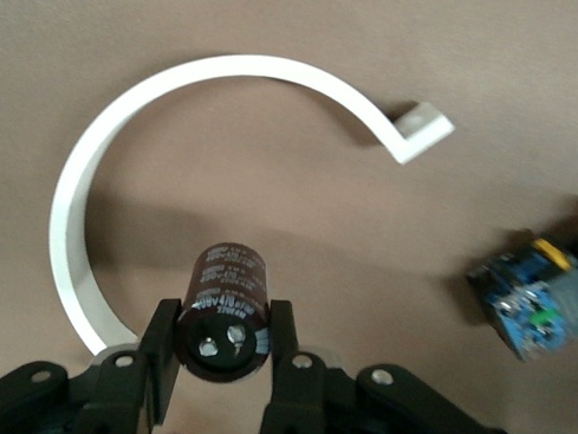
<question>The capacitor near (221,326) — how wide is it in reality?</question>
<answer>27mm</answer>
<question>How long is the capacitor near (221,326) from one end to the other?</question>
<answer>50mm</answer>
